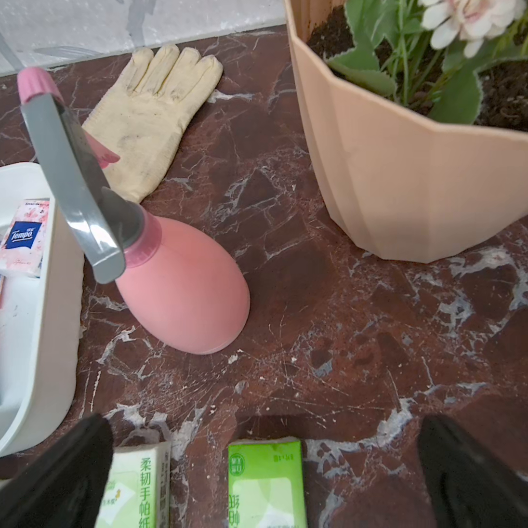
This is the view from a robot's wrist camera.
**Question:** Considering only the image, should the spray bottle at x=182, y=295 be slid left or right to align with the gripper?
**Answer:** Right.

**Question:** If the camera-carrying gripper advances 300 mm, do the fingertips stop short of the point even with the white tub at x=52, y=300?
**Answer:** No.

**Question:** Would the white tub at x=52, y=300 need to move right or left in this photo to end up aligned with the gripper?
**Answer:** Right.

